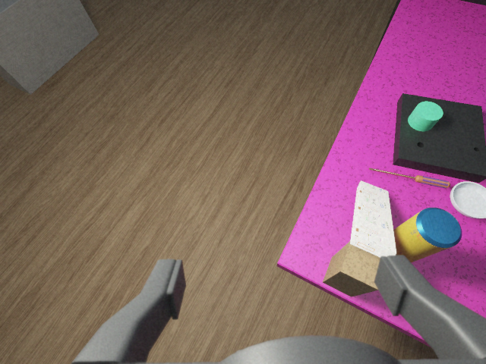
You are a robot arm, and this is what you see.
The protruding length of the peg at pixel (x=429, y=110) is 3 centimeters.
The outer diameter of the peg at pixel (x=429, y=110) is 5 centimeters.
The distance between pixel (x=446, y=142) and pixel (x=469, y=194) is 10 centimeters.
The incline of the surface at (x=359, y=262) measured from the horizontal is 0°.
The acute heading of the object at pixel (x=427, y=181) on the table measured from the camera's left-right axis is 16°.
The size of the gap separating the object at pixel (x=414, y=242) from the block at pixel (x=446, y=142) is 14 centimeters.
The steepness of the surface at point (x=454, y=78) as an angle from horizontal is 0°.
